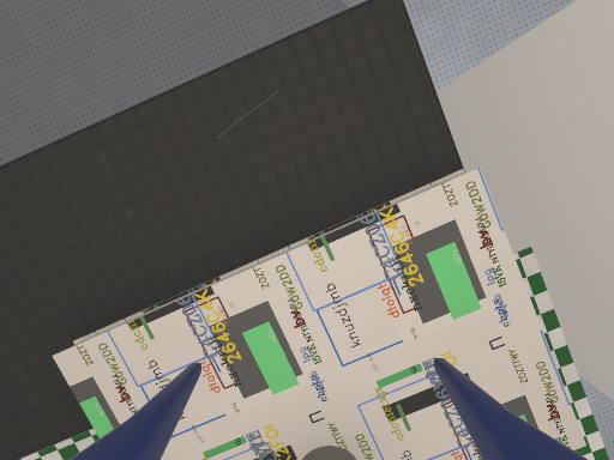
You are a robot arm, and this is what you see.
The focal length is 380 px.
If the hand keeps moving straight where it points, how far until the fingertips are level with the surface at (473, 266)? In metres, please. 0.016 meters
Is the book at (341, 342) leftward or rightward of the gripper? Right
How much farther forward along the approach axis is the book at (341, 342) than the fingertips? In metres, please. 0.015 meters
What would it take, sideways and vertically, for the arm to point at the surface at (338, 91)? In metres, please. 0.010 meters to the right; 0.115 meters up
